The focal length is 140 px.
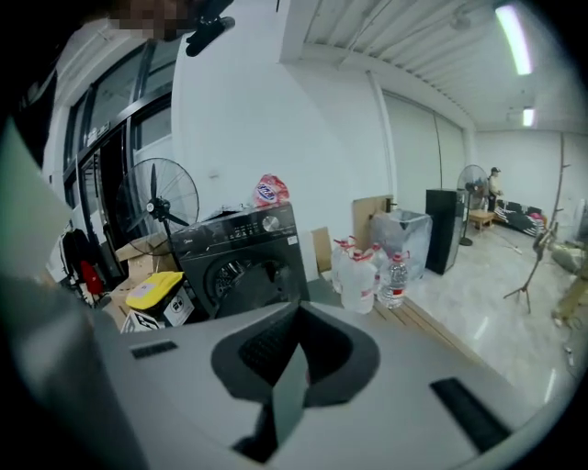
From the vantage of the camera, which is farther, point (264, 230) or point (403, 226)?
point (403, 226)

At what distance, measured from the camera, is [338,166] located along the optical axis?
1349 millimetres

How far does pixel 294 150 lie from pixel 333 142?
42.4 cm

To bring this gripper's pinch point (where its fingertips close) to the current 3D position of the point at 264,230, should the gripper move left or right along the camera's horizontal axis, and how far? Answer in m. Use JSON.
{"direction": "left", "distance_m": 0.142}

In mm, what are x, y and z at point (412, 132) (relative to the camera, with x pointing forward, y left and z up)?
(1571, -1827, 1646)

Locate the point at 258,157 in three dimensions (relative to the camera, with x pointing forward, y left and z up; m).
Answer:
(1.167, 0.380, 0.711)

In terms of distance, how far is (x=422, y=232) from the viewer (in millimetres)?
1143

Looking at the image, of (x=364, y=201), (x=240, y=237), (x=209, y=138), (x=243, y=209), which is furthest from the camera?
(x=364, y=201)

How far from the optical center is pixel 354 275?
0.929m

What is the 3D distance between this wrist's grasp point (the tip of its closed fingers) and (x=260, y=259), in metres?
0.530

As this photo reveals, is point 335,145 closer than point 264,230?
No

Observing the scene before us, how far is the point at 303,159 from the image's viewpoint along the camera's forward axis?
1257mm

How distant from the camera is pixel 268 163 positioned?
1.202 meters

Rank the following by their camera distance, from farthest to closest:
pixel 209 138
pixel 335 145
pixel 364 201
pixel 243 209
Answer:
pixel 364 201 > pixel 335 145 > pixel 209 138 > pixel 243 209

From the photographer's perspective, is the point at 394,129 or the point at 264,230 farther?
the point at 394,129

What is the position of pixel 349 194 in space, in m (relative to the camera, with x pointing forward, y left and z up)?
(1.455, -0.554, 0.439)

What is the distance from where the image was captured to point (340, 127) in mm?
1237

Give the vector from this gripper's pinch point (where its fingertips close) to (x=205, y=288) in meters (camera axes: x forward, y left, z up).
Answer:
(0.494, 0.473, -0.228)

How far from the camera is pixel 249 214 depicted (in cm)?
54.7

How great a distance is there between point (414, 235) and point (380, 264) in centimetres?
46.4

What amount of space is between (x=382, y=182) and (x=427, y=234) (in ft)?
2.652

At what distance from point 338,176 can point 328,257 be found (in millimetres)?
890

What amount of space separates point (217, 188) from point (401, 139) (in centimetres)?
254.6

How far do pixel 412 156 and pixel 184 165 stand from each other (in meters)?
3.028

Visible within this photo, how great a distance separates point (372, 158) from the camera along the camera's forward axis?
140.7 centimetres

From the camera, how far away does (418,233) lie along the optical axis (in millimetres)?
1130

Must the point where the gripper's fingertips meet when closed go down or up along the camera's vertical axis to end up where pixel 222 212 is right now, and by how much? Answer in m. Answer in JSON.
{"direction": "up", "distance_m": 0.178}
